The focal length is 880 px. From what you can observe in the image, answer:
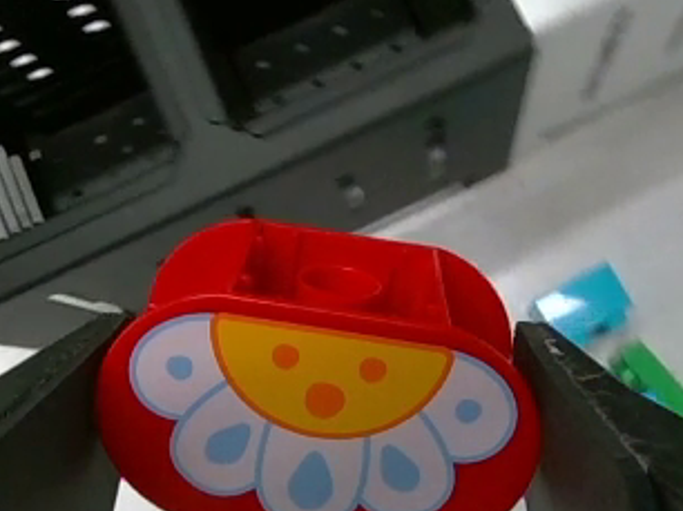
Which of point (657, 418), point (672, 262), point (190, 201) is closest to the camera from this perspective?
point (657, 418)

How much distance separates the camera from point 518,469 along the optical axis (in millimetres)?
123

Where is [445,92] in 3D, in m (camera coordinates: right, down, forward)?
(0.029, -0.045, 0.242)

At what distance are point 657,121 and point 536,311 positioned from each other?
102 mm

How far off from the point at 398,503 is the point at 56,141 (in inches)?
11.25

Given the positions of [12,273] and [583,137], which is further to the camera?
[583,137]

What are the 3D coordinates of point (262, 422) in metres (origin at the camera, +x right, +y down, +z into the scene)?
(-0.011, 0.023, 0.122)

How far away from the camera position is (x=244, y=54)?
36.3 cm

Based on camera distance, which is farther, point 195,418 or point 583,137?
point 583,137

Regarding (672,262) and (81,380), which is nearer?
(81,380)

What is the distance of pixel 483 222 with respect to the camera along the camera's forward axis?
14.35 inches

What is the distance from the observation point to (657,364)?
319 millimetres

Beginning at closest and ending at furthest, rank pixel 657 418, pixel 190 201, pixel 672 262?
pixel 657 418, pixel 190 201, pixel 672 262

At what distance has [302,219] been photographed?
305mm

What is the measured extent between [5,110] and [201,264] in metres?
0.230

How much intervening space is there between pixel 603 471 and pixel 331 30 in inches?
11.53

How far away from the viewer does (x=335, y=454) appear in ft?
0.402

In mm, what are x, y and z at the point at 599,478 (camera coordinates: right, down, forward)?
(28, 24, 95)

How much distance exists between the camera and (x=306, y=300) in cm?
13.4

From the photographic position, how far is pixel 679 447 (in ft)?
0.293

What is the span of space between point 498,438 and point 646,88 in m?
0.279

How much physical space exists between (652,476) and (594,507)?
0.057 feet

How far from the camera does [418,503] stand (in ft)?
0.408
